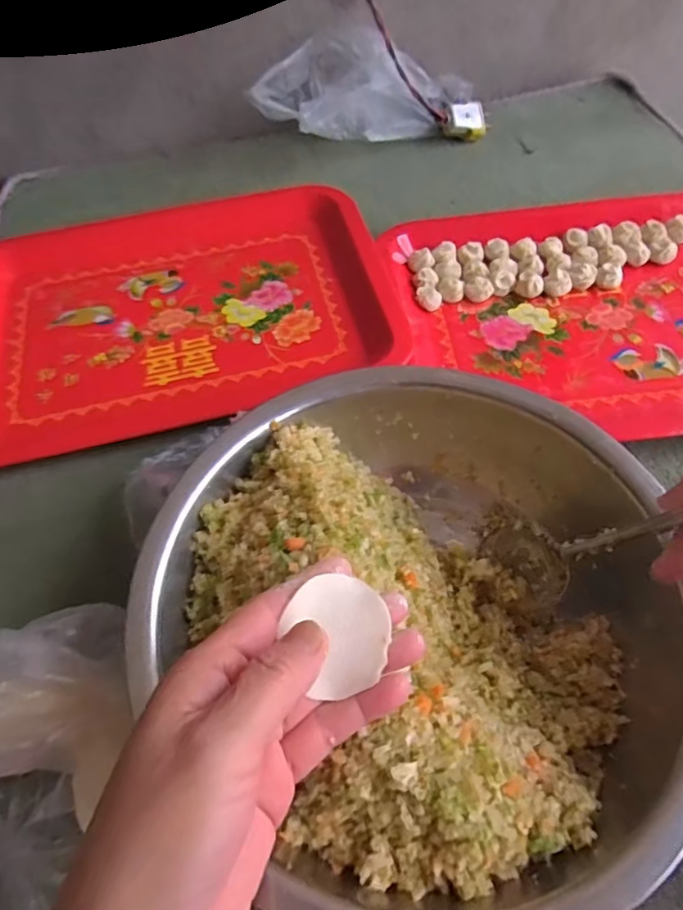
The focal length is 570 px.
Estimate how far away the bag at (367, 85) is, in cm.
62.9
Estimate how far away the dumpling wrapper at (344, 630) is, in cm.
23.1
